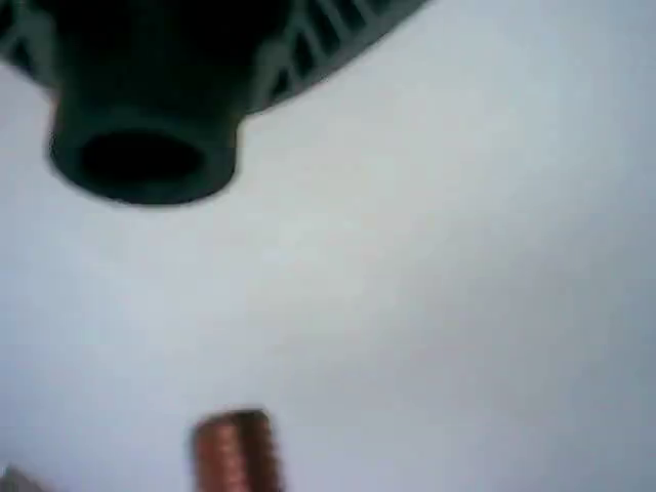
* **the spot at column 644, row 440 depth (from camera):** 21.4 centimeters.
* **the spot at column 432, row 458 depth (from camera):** 21.1 centimeters.
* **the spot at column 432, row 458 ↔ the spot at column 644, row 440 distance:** 10.0 centimeters.
